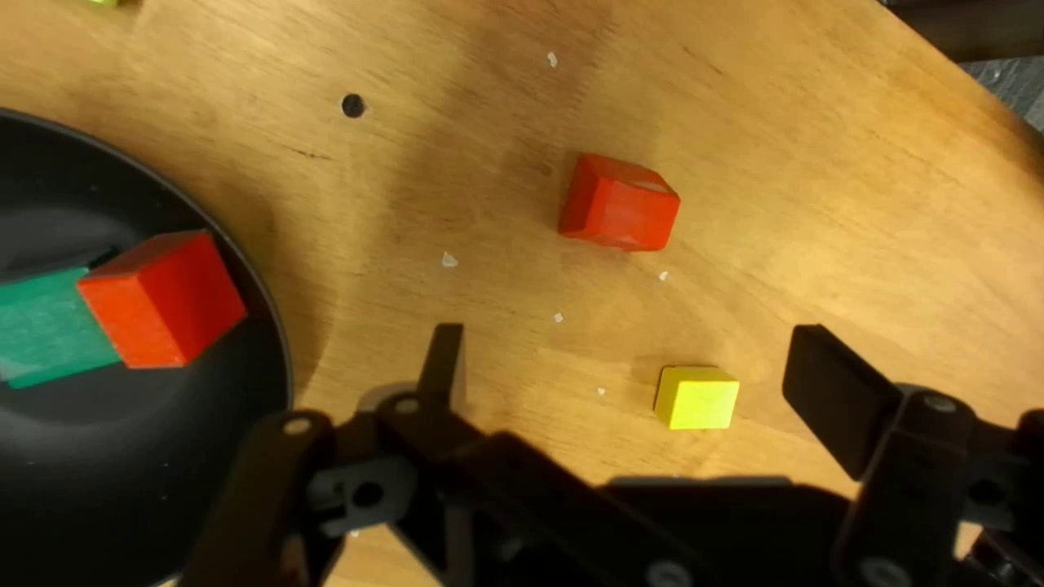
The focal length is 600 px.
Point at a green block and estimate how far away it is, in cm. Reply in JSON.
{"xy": [51, 330], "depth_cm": 21.0}
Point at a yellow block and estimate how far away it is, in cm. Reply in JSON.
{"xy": [697, 399], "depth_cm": 31.1}
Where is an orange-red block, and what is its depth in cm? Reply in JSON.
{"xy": [164, 302], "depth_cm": 20.5}
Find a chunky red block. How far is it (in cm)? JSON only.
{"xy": [624, 213], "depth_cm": 25.4}
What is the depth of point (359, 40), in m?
0.235
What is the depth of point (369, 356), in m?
0.277
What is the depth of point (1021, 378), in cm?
40.4
